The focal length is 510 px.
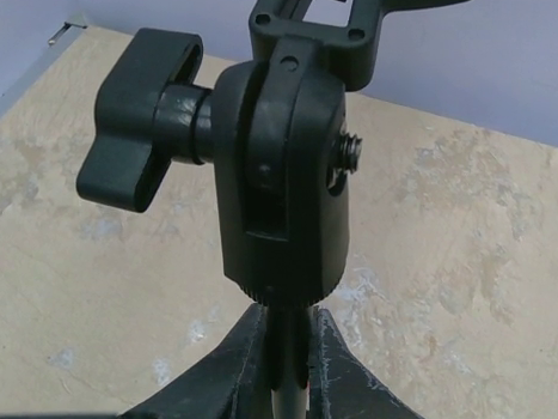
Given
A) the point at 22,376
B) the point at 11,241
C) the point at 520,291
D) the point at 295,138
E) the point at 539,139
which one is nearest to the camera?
the point at 295,138

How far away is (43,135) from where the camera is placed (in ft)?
1.592

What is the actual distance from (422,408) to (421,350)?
0.140 ft

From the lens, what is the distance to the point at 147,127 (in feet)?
0.300

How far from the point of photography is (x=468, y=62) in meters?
0.484

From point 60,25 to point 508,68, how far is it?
48.4 cm

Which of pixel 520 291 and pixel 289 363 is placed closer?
pixel 289 363

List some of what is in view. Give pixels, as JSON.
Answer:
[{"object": "swivel joint", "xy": [283, 183]}]

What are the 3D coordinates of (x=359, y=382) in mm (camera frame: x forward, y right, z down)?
(88, 14, 30)

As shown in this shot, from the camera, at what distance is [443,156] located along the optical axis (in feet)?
1.566

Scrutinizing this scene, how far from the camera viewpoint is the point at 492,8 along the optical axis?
0.440 meters

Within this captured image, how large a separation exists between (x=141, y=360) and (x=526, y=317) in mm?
288

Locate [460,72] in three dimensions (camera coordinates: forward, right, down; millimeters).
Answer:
(495, 178, -133)

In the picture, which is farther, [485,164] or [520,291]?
[485,164]

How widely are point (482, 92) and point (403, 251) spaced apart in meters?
0.202

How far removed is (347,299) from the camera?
38.8 cm

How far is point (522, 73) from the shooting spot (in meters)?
0.474

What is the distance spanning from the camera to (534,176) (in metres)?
0.464
